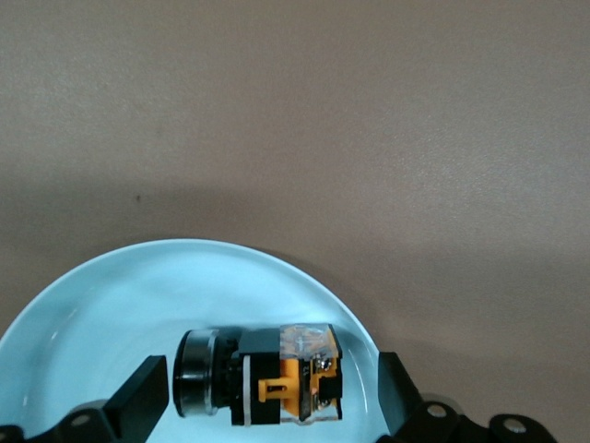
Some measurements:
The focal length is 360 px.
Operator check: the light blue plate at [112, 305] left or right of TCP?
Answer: left
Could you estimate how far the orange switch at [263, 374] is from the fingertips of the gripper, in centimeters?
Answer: about 3.0 centimeters
